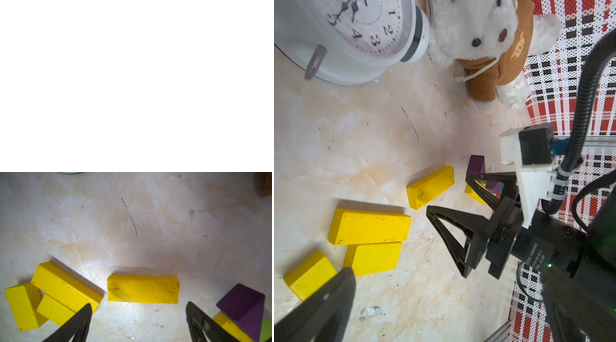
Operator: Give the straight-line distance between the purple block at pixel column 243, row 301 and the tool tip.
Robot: 12.9 centimetres
